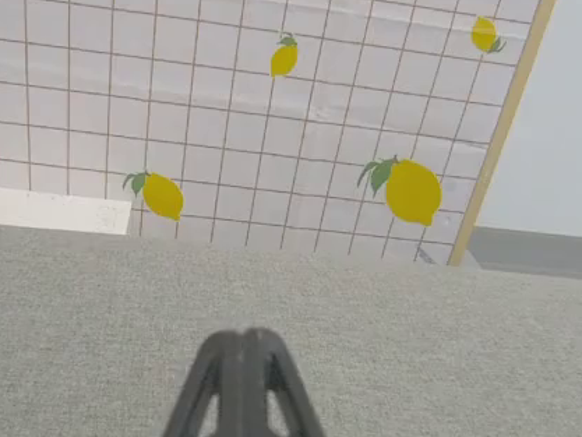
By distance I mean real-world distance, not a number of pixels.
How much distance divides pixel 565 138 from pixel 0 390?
1072 millimetres

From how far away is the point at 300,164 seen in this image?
92.1cm

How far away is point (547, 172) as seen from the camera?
118.0 cm

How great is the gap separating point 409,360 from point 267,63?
0.597 m

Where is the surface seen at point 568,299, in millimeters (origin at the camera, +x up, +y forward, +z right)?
(-50, 427, 166)

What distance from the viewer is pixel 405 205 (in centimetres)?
96.7

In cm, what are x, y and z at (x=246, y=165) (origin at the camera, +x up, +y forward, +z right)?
(7.0, 91.4, -6.1)

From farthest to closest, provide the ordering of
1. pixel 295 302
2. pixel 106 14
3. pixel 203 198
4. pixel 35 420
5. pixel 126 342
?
pixel 203 198, pixel 106 14, pixel 295 302, pixel 126 342, pixel 35 420

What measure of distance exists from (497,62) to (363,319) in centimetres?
62.9

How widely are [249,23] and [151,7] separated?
115 millimetres

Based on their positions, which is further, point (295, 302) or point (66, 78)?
point (66, 78)

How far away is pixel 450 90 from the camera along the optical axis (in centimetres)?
90.1

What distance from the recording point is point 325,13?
2.755 feet

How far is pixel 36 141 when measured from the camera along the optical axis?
862mm

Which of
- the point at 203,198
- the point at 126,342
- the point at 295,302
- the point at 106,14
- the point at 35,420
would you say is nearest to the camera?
the point at 35,420

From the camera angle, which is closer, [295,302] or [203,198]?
[295,302]

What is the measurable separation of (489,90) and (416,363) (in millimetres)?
656

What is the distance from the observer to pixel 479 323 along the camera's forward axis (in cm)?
37.2

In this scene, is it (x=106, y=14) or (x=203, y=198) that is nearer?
(x=106, y=14)

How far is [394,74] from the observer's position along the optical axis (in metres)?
0.883

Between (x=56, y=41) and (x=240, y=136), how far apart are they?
251 millimetres

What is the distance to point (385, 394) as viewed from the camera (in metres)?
0.294

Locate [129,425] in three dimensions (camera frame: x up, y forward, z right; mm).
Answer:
(-79, 248, -62)
